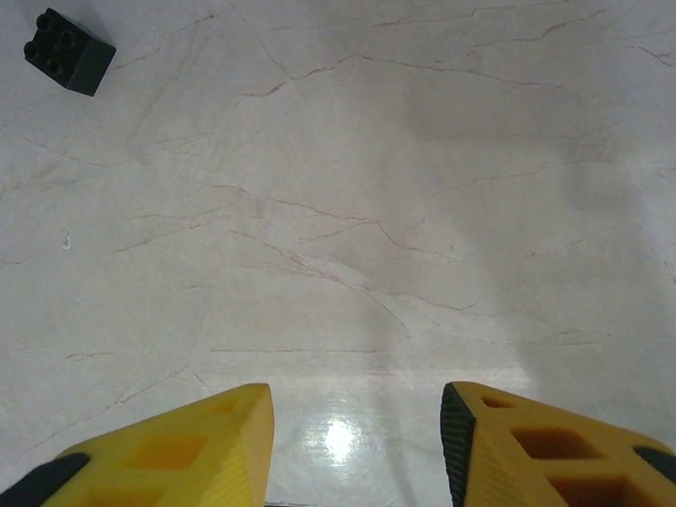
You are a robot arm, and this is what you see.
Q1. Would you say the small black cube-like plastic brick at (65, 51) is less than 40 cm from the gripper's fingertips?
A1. Yep.

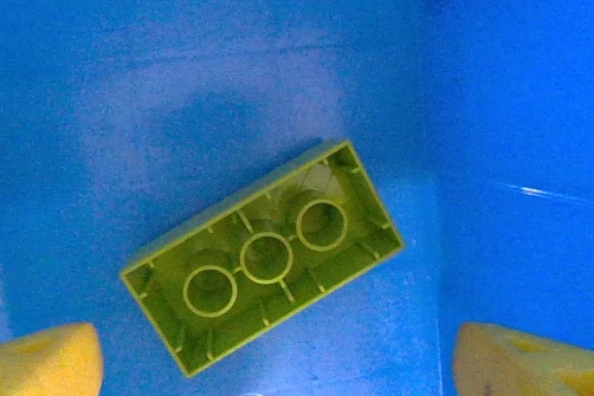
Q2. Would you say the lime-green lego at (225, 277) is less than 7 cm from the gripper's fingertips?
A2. Yep.

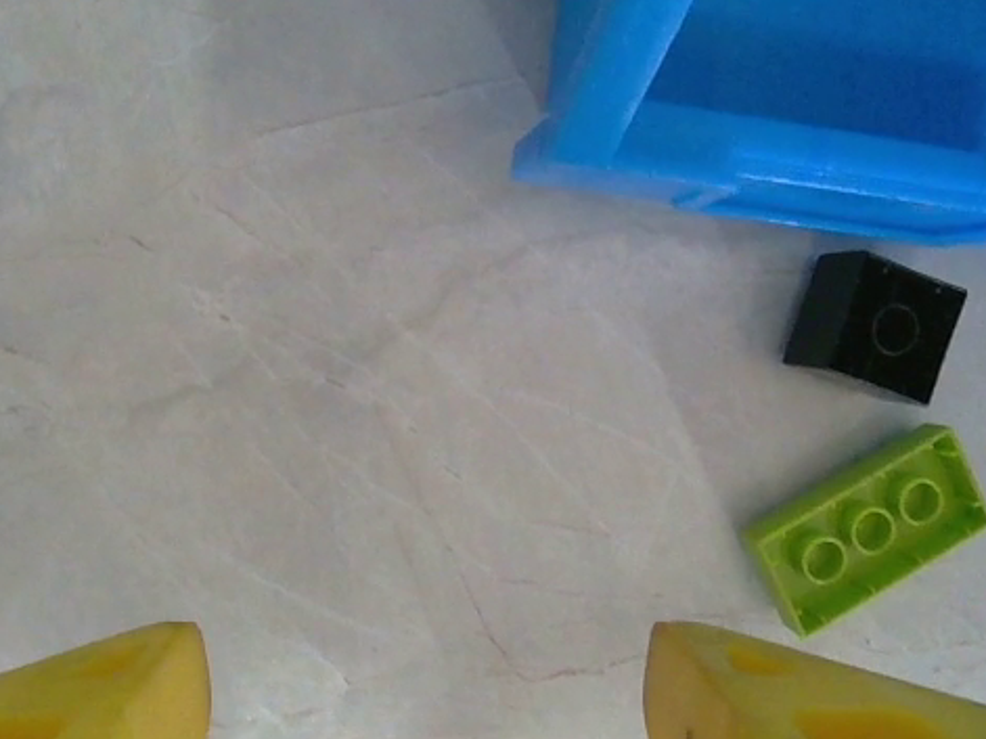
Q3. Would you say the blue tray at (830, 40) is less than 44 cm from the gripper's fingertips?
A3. Yep.

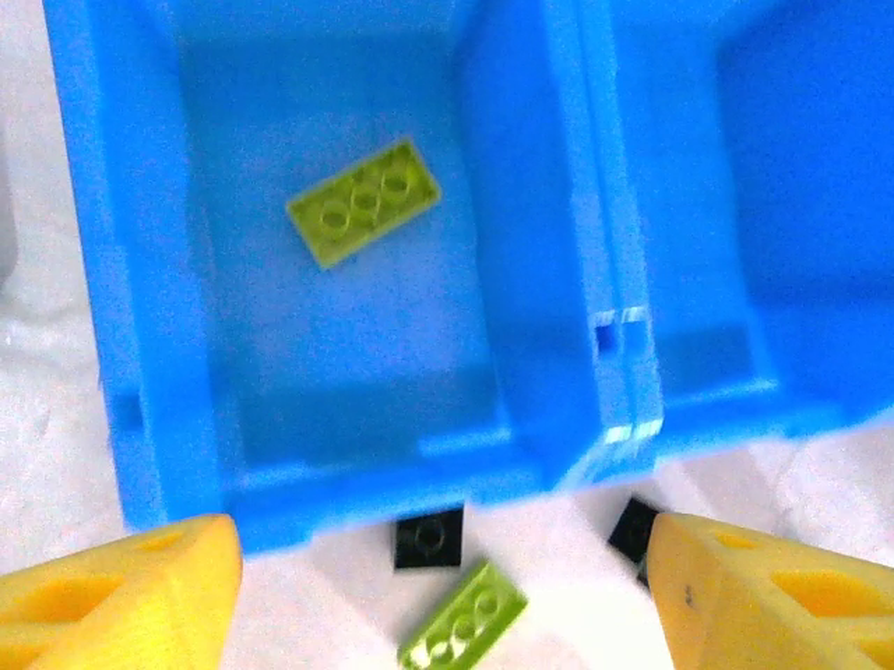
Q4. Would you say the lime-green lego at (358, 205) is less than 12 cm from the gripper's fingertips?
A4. Nope.

